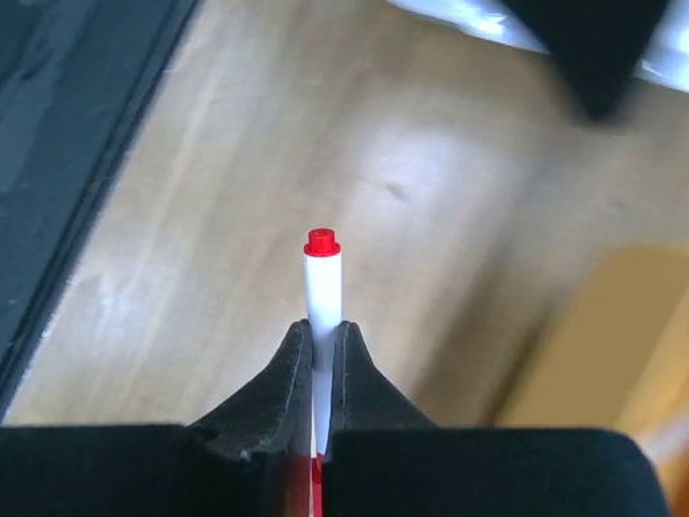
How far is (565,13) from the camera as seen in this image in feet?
0.323

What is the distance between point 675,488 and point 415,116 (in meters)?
0.261

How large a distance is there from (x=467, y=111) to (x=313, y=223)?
0.126 meters

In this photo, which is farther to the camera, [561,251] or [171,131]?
[561,251]

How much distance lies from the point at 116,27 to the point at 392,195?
20.3 centimetres

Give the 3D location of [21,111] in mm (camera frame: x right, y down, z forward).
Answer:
(-201, -92, 325)

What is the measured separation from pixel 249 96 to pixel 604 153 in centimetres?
24.3

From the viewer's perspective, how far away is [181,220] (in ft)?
1.112

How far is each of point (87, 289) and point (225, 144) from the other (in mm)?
130

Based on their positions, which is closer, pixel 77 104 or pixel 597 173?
pixel 77 104

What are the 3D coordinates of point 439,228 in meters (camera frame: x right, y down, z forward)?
(0.064, -0.020, 0.352)

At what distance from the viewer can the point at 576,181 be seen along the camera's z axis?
358 mm

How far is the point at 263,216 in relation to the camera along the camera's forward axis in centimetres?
34.3

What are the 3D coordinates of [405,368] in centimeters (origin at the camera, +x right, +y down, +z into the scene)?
(4.2, 7.5, 35.7)

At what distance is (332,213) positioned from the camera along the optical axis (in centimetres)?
34.6

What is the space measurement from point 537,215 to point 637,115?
0.099 metres

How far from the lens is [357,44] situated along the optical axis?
1.115 feet

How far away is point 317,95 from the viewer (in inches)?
13.39

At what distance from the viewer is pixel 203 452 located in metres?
0.040

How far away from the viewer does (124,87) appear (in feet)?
1.084
